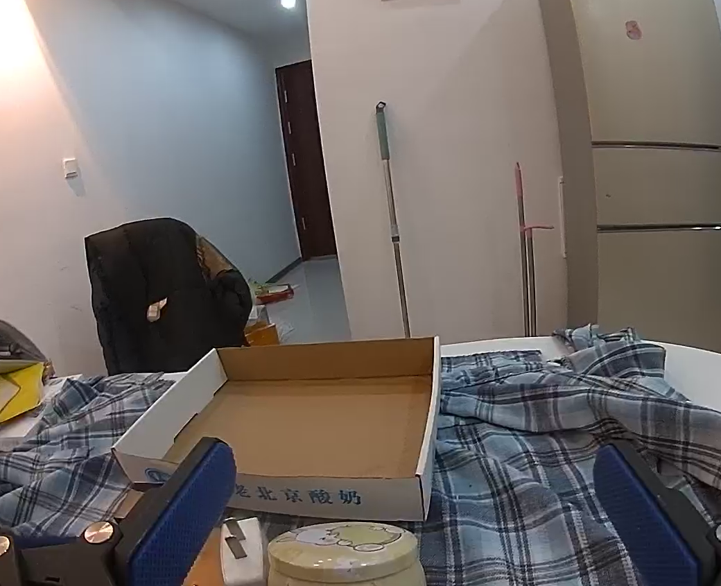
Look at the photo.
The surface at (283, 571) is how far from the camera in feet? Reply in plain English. The z-distance from the camera to the surface at (283, 571) is 0.5 ft.
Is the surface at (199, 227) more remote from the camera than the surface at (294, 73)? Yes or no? no
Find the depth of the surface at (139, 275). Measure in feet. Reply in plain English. The surface at (139, 275) appears at a camera distance of 4.7 ft.
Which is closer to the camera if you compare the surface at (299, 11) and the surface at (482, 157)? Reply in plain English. Between the surface at (299, 11) and the surface at (482, 157), the one closer to the camera is the surface at (482, 157).
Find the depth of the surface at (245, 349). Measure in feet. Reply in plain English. From the lens, the surface at (245, 349) is about 1.4 ft away.
